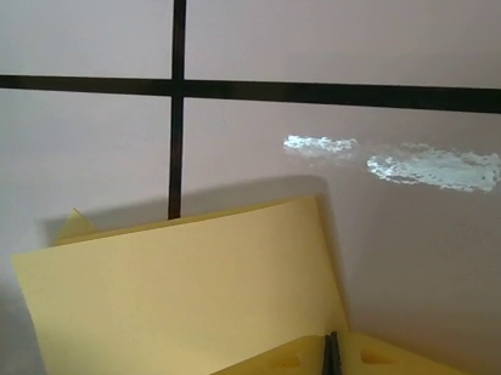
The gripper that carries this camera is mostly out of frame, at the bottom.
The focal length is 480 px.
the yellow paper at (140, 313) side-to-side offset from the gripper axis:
left: 4.7 centimeters
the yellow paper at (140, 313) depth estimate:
11.7 centimeters
